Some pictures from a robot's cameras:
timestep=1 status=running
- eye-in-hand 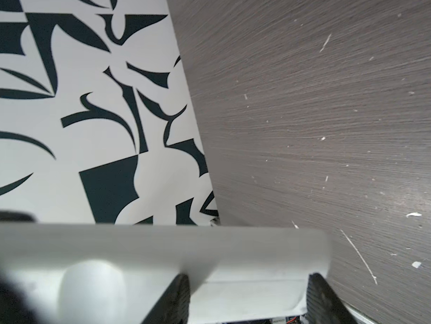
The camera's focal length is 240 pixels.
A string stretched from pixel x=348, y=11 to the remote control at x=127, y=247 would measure 29.5 cm.
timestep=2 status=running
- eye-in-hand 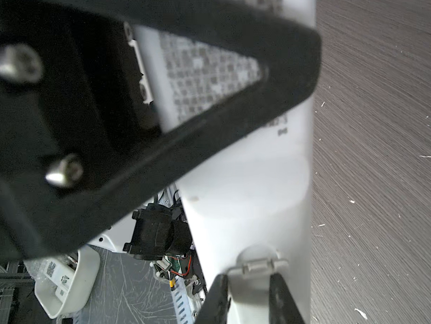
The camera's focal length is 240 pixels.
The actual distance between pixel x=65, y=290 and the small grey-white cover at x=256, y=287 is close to 80.3 cm.
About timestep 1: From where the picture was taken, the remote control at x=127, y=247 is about 9.7 cm away.
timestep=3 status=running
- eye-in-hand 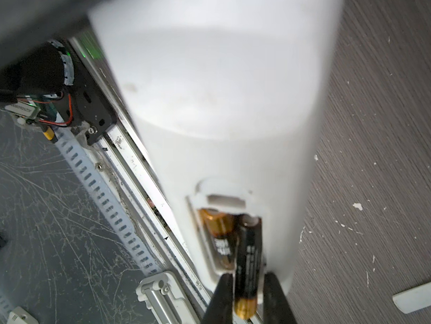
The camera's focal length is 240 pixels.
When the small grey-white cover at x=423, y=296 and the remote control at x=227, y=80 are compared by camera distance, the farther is the small grey-white cover.
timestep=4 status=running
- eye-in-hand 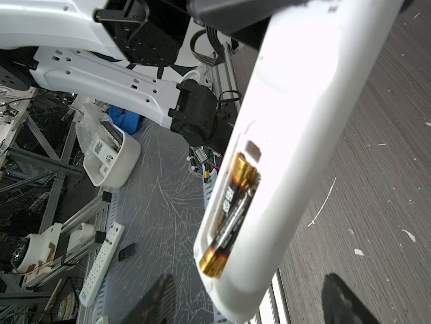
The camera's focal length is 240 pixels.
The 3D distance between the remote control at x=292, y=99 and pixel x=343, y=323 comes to 6.9 cm.
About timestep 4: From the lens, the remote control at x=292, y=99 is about 7.4 cm away.
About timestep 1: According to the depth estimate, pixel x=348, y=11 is 23.8 cm from the camera.
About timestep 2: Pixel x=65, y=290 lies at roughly 72.7 cm from the camera.
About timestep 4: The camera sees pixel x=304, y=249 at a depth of 33.3 cm.
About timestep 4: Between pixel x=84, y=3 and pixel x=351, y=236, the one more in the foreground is pixel x=84, y=3.
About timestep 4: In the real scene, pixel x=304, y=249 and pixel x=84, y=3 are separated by 37.3 cm, point to point.
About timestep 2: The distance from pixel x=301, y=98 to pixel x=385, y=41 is 45.3 cm.
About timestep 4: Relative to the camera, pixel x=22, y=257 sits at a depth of 83.5 cm.
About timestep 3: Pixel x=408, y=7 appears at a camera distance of 18.7 cm.
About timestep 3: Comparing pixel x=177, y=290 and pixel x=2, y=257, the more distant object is pixel x=2, y=257.
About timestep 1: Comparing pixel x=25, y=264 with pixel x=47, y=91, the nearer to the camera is pixel x=25, y=264.
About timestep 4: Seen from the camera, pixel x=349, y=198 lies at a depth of 31.0 cm.
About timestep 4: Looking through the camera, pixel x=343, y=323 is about 7.3 cm away.
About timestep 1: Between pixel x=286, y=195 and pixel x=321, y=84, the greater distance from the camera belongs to pixel x=286, y=195.
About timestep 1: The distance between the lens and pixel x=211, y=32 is 48.0 cm.
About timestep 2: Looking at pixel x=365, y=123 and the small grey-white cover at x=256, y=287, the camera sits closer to the small grey-white cover at x=256, y=287.
